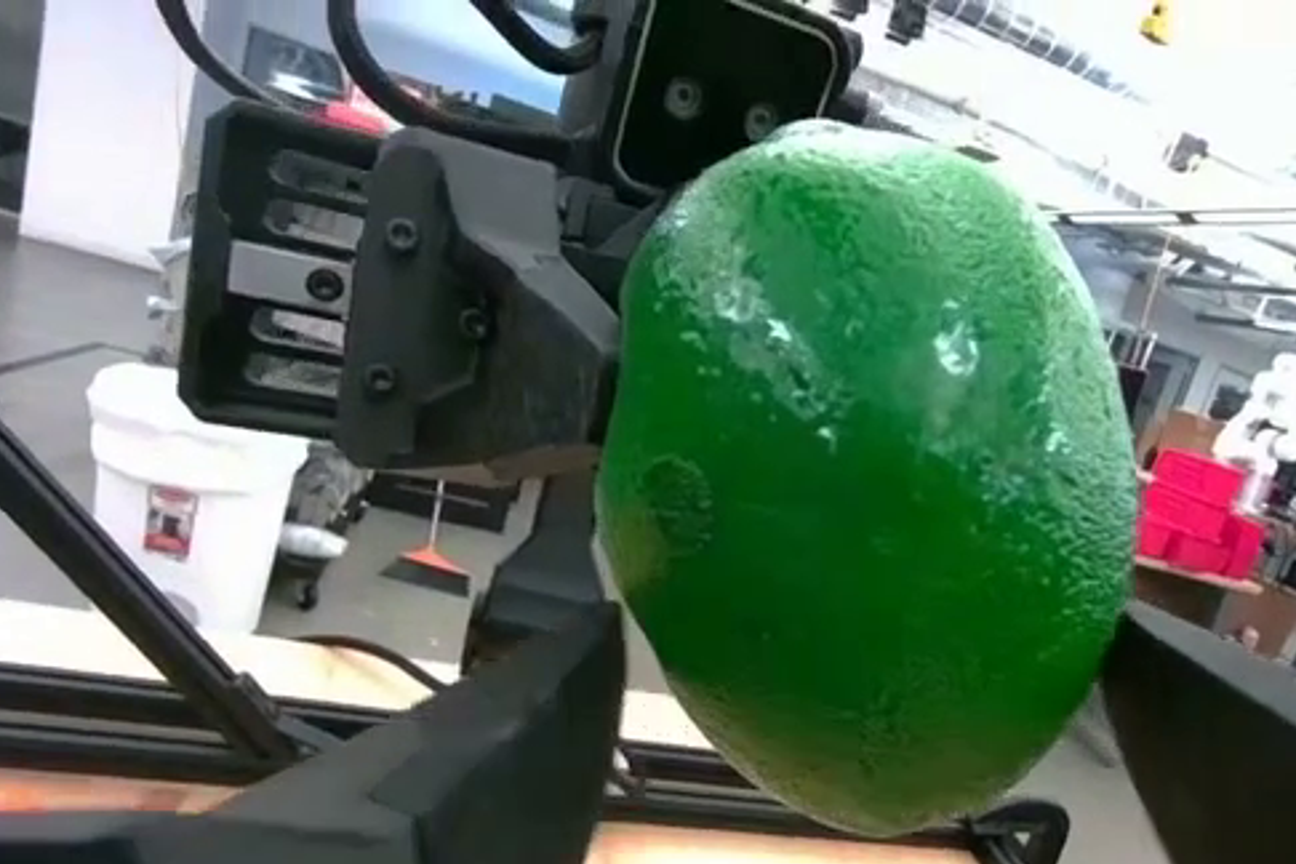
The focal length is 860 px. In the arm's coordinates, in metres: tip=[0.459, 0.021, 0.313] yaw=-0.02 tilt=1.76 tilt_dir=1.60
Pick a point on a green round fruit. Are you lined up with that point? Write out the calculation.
Green round fruit: pixel (865, 492)
Going straight down, the gripper lands: below the picture
Gap right in the picture ≈ -0.008 m
Gap up in the picture ≈ -0.025 m (as if seen from straight overhead; perspective puts the point's pixel above the landing spot)
Picture right, in the arm's axes = (cos(yaw), sin(yaw)) = (cos(-0.02), sin(-0.02)) = (1.000, -0.020)
Picture up, in the arm's axes = (-sin(yaw), cos(yaw)) = (0.020, 1.000)
Move = gap right * picture right + gap up * picture up = -0.008 * (1.000, -0.020) + (-0.025) * (0.020, 1.000) = (-0.009, -0.025) m
New position = tip + move = (0.459, 0.021) + (-0.009, -0.025) = (0.450, -0.004) m
Length of the move = sqrt((-0.009)^2 + (-0.025)^2) = 0.027 m
Lined up (within 0.02 m)? 0.027 >= 0.02, so no
